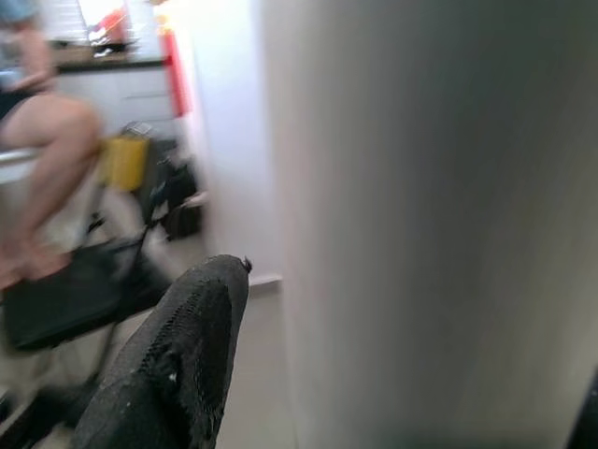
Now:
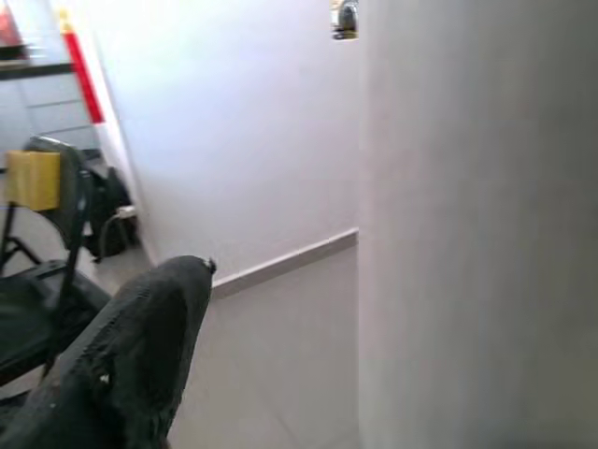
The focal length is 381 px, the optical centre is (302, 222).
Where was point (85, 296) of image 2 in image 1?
[147, 275]
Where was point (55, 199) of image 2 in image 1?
[136, 182]
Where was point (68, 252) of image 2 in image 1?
[140, 231]
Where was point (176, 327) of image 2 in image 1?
on the gripper
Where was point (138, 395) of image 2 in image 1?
on the gripper
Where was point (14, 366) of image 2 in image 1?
[84, 325]
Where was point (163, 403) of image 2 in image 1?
on the gripper
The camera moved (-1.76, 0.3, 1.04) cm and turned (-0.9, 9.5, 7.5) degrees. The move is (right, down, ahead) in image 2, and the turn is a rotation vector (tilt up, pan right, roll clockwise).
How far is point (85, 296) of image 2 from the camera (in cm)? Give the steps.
Match in image 1: (147, 275)
Lens distortion: small
With the camera's turn undone = (147, 275) rotated by (0.9, -9.5, -7.5) degrees = (77, 299)
Shift in x = 77 - 85 = -8 px, too small to triangulate
Depth: about 87.4 cm
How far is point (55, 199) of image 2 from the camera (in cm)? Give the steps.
Match in image 1: (136, 182)
Lens distortion: small
With the camera's turn undone = (136, 182) rotated by (0.9, -9.5, -7.5) degrees = (49, 200)
Shift in x = 49 - 55 = -6 px, too small to triangulate
Depth: about 92.7 cm
